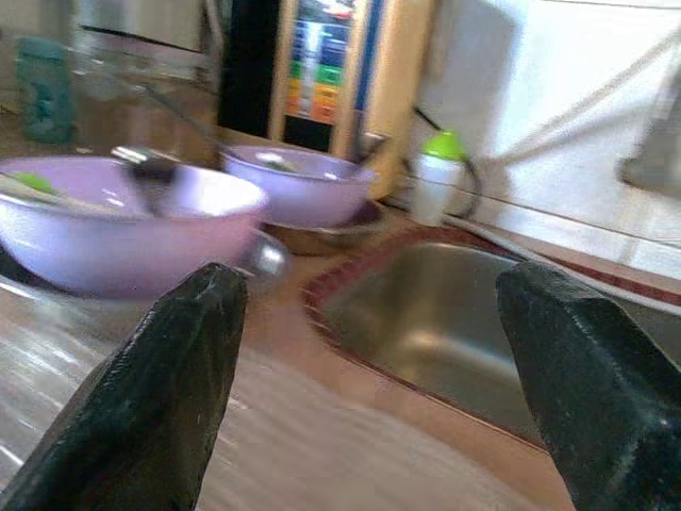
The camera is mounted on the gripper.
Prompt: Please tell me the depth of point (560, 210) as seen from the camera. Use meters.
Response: About 0.543 m from the camera.

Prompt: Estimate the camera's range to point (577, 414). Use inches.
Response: Maybe 2.8 in.

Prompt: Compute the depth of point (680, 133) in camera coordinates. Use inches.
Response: I'd estimate 18.4 in.

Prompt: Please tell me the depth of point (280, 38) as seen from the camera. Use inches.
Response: Somewhere near 19.0 in.

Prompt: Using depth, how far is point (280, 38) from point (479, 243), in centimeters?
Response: Roughly 32.9 cm in a straight line.

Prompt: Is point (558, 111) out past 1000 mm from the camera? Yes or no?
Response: No.

